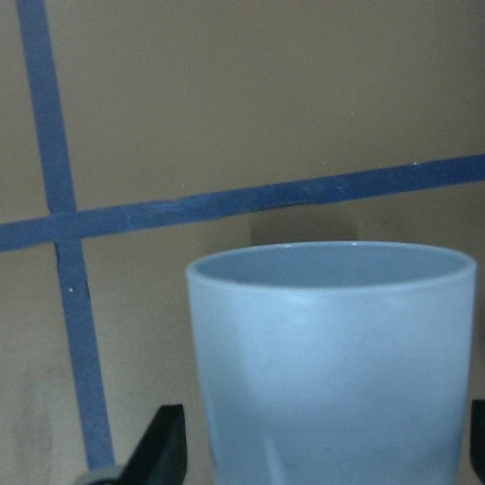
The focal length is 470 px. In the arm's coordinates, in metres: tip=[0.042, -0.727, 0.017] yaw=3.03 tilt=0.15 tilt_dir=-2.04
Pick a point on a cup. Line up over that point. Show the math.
Cup: at (333, 364)
Spot straight below the gripper: (324, 413)
Error right in the image ≈ -0.002 m
Error up in the image ≈ 0.027 m
Image right, in the arm's axes = (cos(yaw), sin(yaw)) = (cos(3.03), sin(3.03)) = (-0.994, 0.111)
Image up, in the arm's axes = (-sin(yaw), cos(yaw)) = (-0.111, -0.994)
Move = error right · image right + error up · image up = -0.002 · (-0.994, 0.111) + 0.027 · (-0.111, -0.994) = (-0.001, -0.027) m
Target = tip + move = (0.042, -0.727) + (-0.001, -0.027) = (0.041, -0.754) m
Distance to move = √((-0.001)² + (-0.027)²) = 0.027 m
Lined up before moving (within 0.02 m)? 0.027 ≥ 0.02, so no
